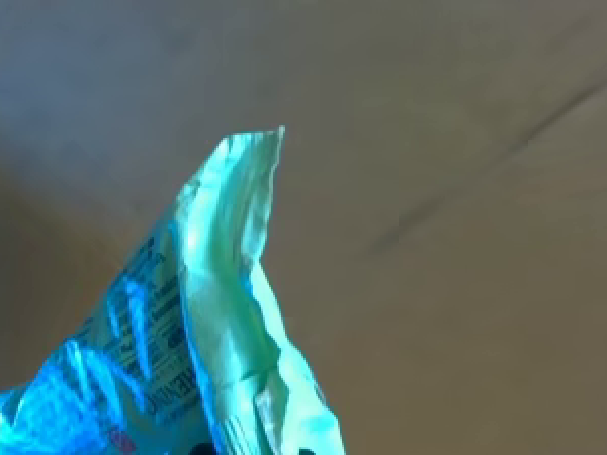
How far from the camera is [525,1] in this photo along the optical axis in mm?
167

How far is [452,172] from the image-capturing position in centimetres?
20.1

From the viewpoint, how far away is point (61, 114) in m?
0.187

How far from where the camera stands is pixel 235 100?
7.28 inches

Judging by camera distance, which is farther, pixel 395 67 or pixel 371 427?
pixel 371 427

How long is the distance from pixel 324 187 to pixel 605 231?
0.303ft

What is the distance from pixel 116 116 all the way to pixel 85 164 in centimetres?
2.1

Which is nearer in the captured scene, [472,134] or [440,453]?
[472,134]

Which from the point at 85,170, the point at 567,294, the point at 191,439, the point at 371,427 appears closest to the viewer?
the point at 191,439

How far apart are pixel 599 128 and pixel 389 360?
118 mm

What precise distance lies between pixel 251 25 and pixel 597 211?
0.123 metres

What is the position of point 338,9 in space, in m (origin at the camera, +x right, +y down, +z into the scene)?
(0.009, -0.055, 0.168)

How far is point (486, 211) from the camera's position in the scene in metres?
0.211

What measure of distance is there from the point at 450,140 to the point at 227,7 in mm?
74

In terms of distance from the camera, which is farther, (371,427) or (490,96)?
(371,427)

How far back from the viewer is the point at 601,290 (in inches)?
9.21

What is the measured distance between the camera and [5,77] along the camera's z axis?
18.0cm

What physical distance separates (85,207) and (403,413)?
162 millimetres

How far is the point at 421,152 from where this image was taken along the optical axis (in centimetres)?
19.7

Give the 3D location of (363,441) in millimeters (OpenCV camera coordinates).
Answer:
(27, 98, 299)

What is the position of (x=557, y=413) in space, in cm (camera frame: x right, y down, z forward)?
(10.8, 7.9, 28.4)

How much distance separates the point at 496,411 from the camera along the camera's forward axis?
0.283 metres

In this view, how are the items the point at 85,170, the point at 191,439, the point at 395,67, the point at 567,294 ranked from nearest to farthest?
the point at 191,439 < the point at 395,67 < the point at 85,170 < the point at 567,294
